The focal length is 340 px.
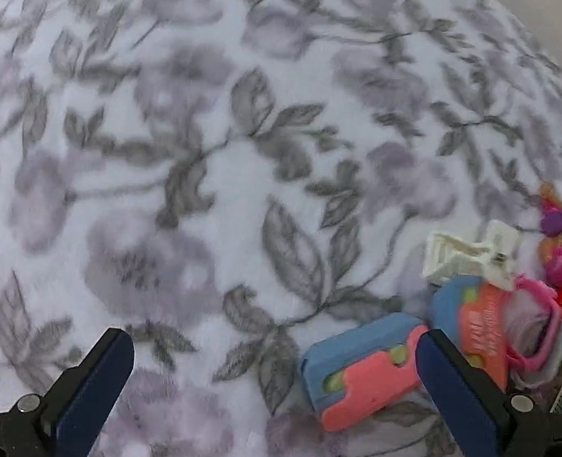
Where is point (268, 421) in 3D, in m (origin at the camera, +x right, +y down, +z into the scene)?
(-0.006, 0.099, 0.152)

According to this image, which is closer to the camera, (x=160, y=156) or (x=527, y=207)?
(x=160, y=156)

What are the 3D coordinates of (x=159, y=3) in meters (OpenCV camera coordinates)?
(-0.092, -0.175, 0.205)

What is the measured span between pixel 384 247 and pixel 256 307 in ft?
0.258

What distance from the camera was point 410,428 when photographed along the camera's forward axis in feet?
0.528

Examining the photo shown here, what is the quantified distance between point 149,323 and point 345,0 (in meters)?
0.280

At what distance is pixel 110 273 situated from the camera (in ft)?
0.515

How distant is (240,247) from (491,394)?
0.133 metres

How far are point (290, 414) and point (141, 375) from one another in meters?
0.079

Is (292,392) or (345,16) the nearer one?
(292,392)

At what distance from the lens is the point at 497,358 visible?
0.434ft

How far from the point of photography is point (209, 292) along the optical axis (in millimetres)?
163

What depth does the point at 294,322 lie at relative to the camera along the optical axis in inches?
6.55

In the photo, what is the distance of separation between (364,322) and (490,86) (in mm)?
235

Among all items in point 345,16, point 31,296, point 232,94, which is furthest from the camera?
point 345,16

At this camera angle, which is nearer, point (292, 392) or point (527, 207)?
point (292, 392)

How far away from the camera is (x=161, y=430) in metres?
0.142

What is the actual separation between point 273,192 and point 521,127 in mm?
234

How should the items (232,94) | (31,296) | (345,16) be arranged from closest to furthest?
(31,296) → (232,94) → (345,16)

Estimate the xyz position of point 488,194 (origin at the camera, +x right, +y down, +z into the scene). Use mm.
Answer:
(148, -25, 206)

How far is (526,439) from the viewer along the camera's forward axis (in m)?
0.047

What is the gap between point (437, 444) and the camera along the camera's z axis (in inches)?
6.32

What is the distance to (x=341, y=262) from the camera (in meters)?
0.178
